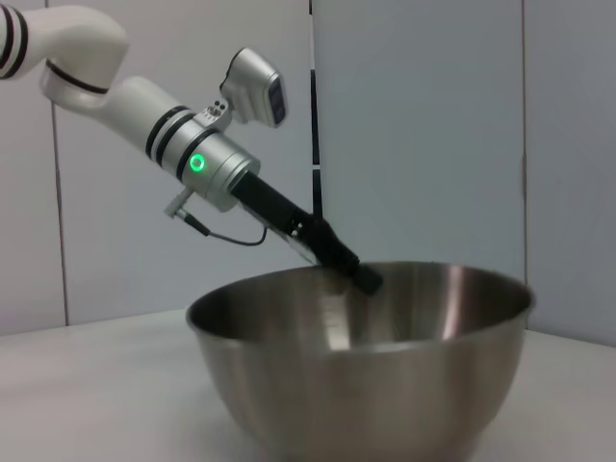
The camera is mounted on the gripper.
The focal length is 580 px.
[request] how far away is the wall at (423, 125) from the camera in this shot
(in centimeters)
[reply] 81
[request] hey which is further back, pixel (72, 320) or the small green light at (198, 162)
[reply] pixel (72, 320)
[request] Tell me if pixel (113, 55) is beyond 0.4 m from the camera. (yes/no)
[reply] Yes.
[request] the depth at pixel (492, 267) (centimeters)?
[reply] 74
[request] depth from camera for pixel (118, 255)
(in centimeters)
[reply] 84
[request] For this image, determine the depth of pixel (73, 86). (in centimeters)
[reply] 50
